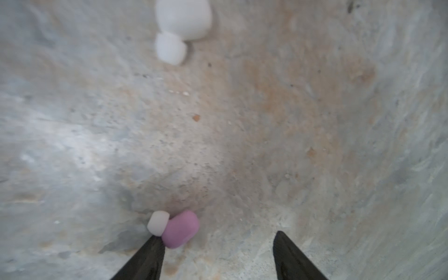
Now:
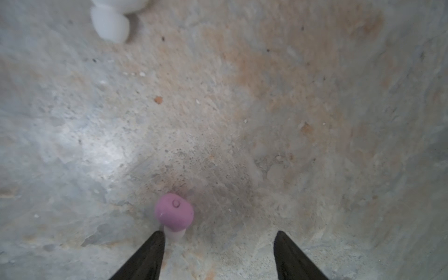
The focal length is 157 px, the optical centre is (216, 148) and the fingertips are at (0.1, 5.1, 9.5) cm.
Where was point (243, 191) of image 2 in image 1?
[254, 203]
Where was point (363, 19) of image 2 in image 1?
[362, 70]
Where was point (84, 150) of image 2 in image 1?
[119, 159]
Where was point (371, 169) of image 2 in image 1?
[352, 188]
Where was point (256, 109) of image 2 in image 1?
[275, 133]
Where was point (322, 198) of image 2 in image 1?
[314, 211]
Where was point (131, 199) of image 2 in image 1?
[156, 208]
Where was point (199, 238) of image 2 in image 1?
[211, 245]
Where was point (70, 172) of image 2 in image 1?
[101, 179]
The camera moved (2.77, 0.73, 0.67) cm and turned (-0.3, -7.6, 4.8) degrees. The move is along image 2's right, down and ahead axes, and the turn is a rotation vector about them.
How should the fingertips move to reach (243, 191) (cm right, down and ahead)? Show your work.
Same point in image 1: (254, 203)
Lens distortion: small
Without the rotation = (254, 203) rotated by (0.3, 7.6, -4.8) degrees = (282, 200)
Parallax in x = 282 - 243 = 39 px
Pixels from centre = 282 - 216 = 66 px
Depth = (focal length × move right - pixels from centre × move ahead) / parallax = (157 × 2.77 - 66 × 0.67) / 39 = (434.89 - 44.22) / 39 = 390.67 / 39 = 10.0 cm
Right of the camera ≈ 1.7 cm
Down from the camera ≈ 2.5 cm
Offset = (right, down, depth) - fingertips = (1.7, 2.5, 10.0) - (0.1, 5.1, 9.5) = (1.6, -2.6, 0.5) cm
Between the fingers? no
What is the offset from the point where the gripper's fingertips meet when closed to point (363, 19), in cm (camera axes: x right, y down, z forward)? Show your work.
Same point in image 1: (362, 70)
Lens distortion: small
Without the rotation = (362, 70) rotated by (0.3, 7.6, -4.8) degrees = (398, 43)
Parallax in x = 398 - 363 = 35 px
Pixels from centre = 398 - 216 = 182 px
Depth = (focal length × move right - pixels from centre × move ahead) / parallax = (157 × 2.77 - 182 × 0.67) / 35 = (434.89 - 121.94) / 35 = 312.95 / 35 = 8.9 cm
Right of the camera ≈ 8.4 cm
Down from the camera ≈ -6.9 cm
Offset = (right, down, depth) - fingertips = (8.4, -6.9, 8.9) - (0.1, 5.1, 9.5) = (8.3, -12.0, -0.6) cm
Between the fingers? no
